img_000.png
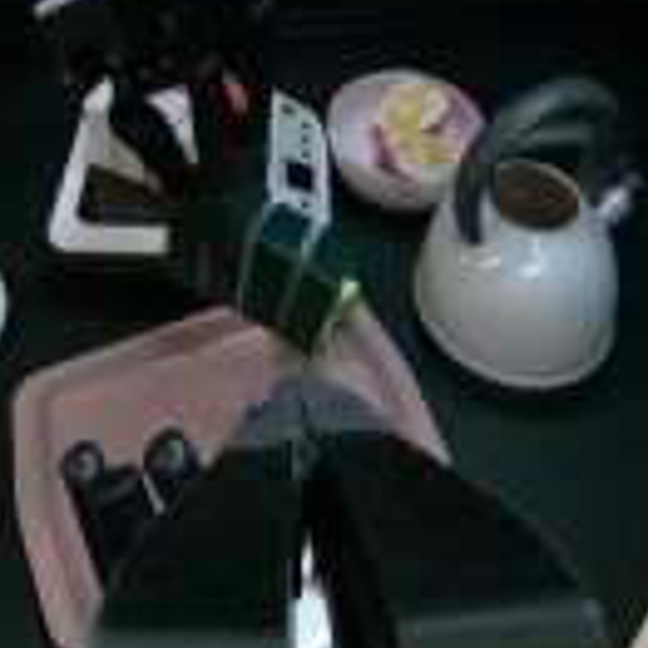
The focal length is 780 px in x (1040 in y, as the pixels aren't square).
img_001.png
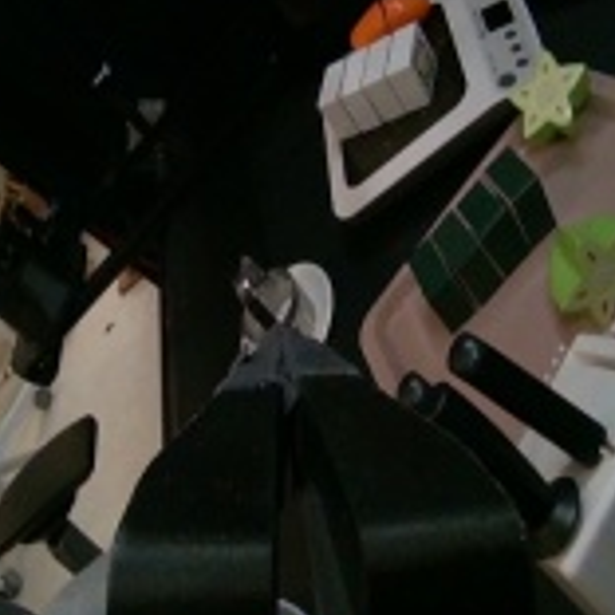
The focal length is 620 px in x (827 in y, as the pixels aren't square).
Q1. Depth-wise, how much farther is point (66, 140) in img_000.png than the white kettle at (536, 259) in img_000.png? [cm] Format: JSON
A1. {"result_cm": 16}

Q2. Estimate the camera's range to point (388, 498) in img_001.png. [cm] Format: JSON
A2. {"result_cm": 8}

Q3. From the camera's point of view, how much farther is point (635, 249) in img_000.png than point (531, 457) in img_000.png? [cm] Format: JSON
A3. {"result_cm": 12}

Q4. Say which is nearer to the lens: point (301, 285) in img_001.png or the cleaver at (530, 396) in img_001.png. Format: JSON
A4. {"result": "cleaver at (530, 396) in img_001.png"}

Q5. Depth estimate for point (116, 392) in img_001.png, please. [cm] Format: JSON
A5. {"result_cm": 195}

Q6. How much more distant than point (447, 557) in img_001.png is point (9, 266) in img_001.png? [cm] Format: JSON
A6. {"result_cm": 69}

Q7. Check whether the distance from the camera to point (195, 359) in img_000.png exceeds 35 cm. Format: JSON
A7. {"result": true}

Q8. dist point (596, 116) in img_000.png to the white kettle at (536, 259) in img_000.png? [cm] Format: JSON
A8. {"result_cm": 7}

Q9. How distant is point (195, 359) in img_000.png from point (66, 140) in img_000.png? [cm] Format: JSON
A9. {"result_cm": 23}

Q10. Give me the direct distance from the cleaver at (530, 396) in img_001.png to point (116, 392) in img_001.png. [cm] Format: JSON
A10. {"result_cm": 189}

